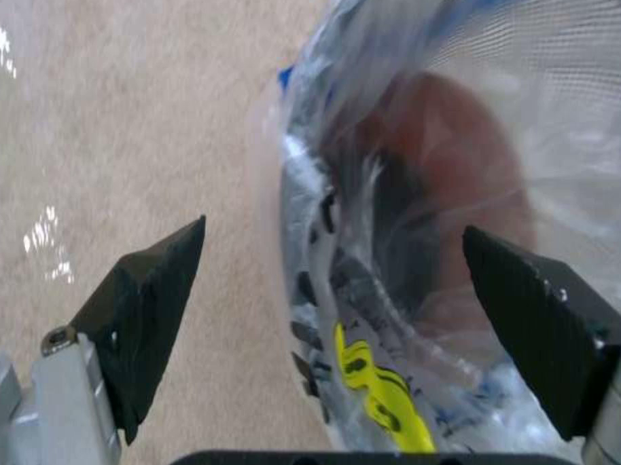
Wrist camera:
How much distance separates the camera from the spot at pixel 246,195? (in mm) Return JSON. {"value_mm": 396}
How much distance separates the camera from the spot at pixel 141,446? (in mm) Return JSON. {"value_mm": 362}
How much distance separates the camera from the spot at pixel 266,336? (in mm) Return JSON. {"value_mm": 388}
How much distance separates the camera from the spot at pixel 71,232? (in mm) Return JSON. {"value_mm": 366}
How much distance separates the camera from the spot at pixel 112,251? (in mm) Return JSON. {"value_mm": 370}
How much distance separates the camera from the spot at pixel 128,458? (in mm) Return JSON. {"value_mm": 361}
